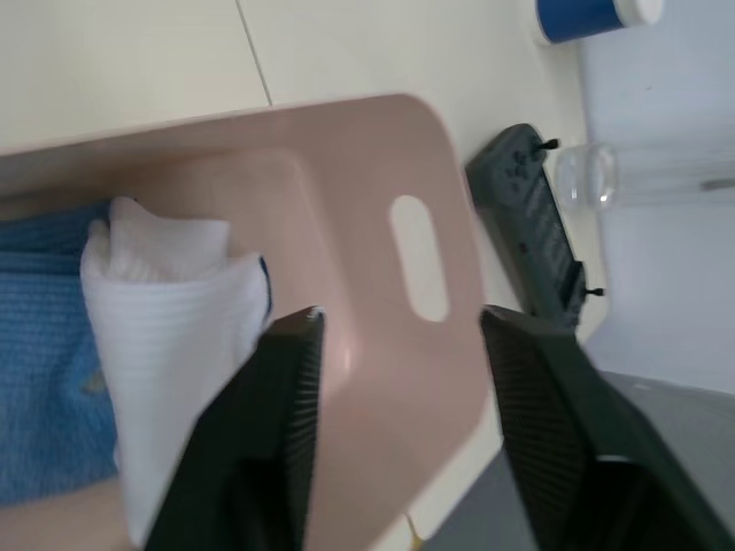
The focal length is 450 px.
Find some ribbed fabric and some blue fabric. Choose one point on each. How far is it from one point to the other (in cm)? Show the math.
Ribbed fabric: at (179, 310), depth ≈ 14.1 cm
Blue fabric: at (57, 419), depth ≈ 16.7 cm
Gap in the image plane ≈ 7.1 cm
Depth gap = 16.7 − 14.1 = 2.6 cm
Straight-line distance = √(gap in the image plane² + depth gap²) = √(7.1² + 2.6²) = 7.6 cm
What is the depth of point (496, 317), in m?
0.091
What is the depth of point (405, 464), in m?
0.207
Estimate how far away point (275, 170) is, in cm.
23.8
